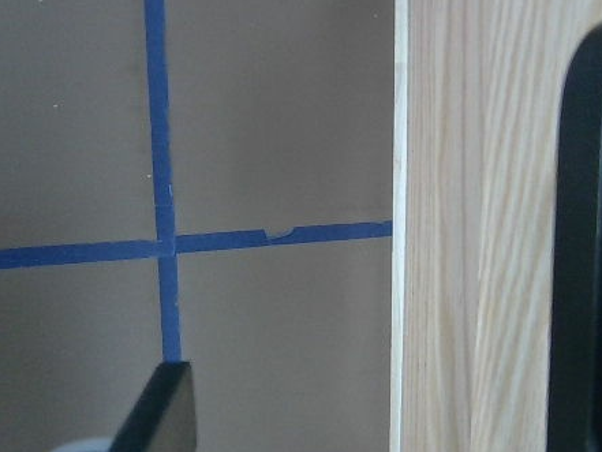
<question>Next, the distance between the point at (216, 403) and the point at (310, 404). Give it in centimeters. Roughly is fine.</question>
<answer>6 cm.</answer>
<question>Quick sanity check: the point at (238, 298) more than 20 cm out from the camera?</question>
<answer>Yes.</answer>
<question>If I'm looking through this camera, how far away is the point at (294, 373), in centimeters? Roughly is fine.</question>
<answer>39 cm.</answer>
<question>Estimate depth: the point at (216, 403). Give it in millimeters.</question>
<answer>377 mm.</answer>
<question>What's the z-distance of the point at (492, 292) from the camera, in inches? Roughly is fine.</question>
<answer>10 in.</answer>
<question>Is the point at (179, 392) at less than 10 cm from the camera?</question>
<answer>No.</answer>
